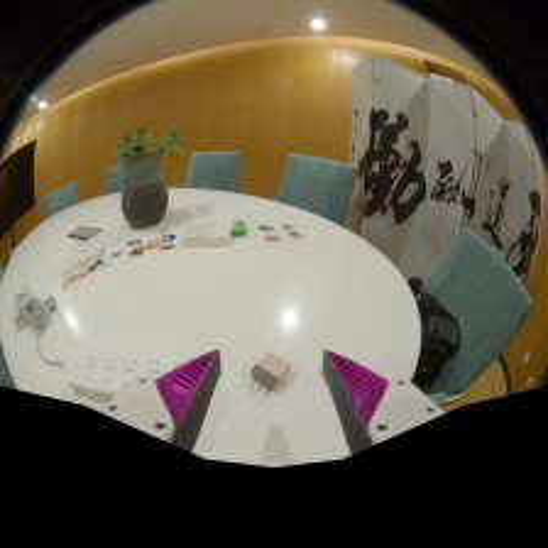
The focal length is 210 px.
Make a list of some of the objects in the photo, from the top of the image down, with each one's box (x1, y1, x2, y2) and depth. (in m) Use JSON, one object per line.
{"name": "green leafy plant", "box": [115, 127, 186, 161], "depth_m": 0.485}
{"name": "teal chair", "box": [186, 152, 242, 193], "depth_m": 1.476}
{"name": "dark gray vase", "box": [120, 152, 169, 228], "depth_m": 0.619}
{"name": "teal chair", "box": [276, 154, 357, 225], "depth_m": 1.187}
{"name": "teal chair", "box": [105, 166, 122, 193], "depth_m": 1.384}
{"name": "green plastic object", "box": [230, 220, 247, 237], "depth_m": 0.654}
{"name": "white power strip", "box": [181, 223, 232, 247], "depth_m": 0.608}
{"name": "black backpack", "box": [409, 276, 460, 391], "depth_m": 0.496}
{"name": "beige power adapter", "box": [252, 352, 291, 391], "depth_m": 0.268}

